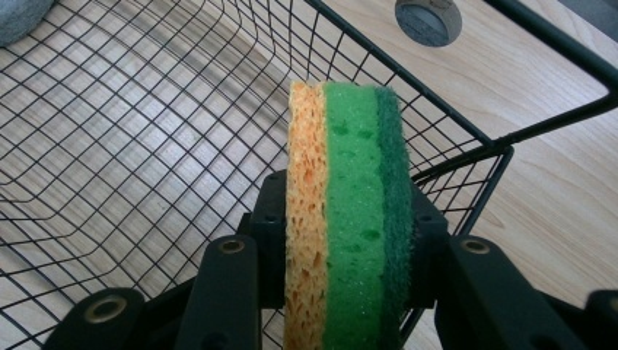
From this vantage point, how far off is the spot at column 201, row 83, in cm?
18.2 cm
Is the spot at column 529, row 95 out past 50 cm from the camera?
No
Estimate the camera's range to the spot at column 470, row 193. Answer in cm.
19.2 cm
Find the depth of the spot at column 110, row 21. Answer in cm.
18.3 cm
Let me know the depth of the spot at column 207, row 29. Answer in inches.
7.5 in
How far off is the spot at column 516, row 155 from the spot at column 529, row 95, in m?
0.047 m
